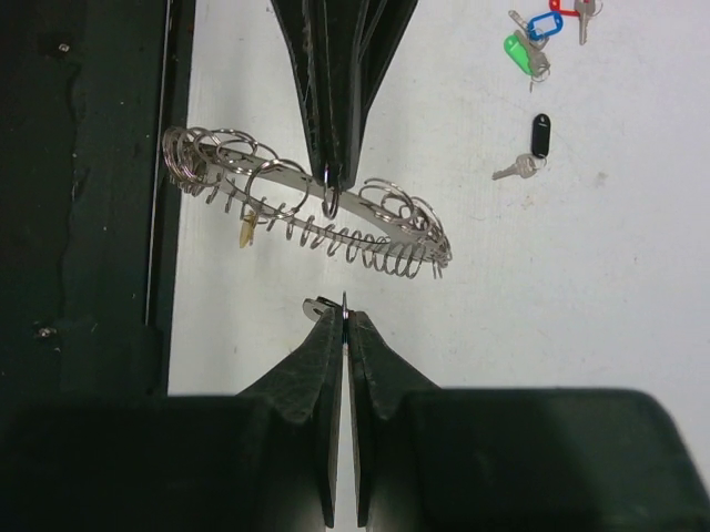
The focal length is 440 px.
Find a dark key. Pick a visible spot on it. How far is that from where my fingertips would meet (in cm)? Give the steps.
Where the fingertips would meet: at (344, 319), depth ≈ 14.9 cm
Dark key: at (540, 124), depth ≈ 46.5 cm
Ahead = object depth − fingertip depth = 46.5 − 14.9 = 31.6 cm
Right of the fingertips ≈ 20.4 cm
Down from the fingertips ≈ -16.9 cm
Straight-line distance = √(ahead² + right² + down²) = √(31.6² + 20.4² + (-16.9)²) = 41.2 cm
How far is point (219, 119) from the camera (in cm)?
39.8
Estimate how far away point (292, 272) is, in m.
0.413
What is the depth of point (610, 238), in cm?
48.9
